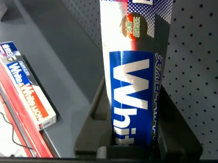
The depth of the spot at pixel (21,109) is 0.37m.
The depth of the spot at pixel (4,49) is 0.39m.
The depth of the spot at pixel (184,84) is 0.39m.
